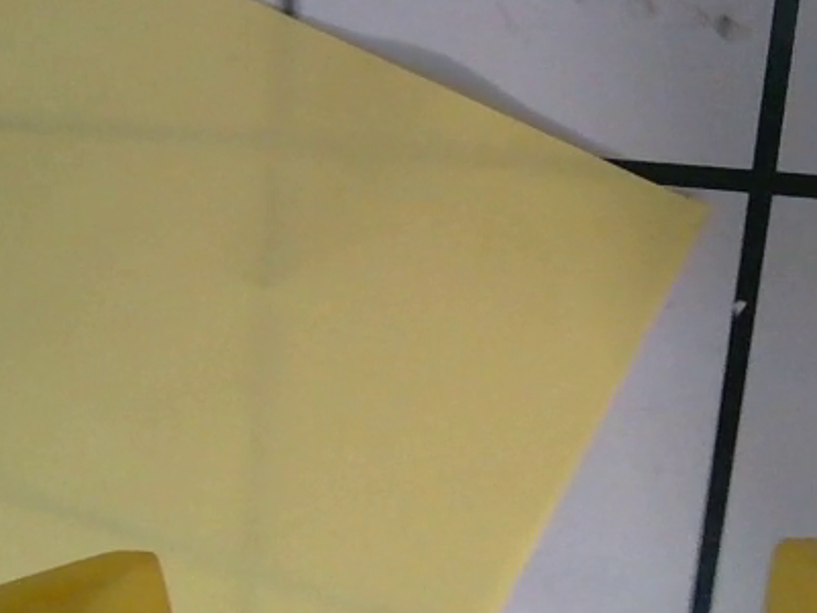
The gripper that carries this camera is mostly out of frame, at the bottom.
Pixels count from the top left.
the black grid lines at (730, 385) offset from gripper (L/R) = 5 centimetres to the right
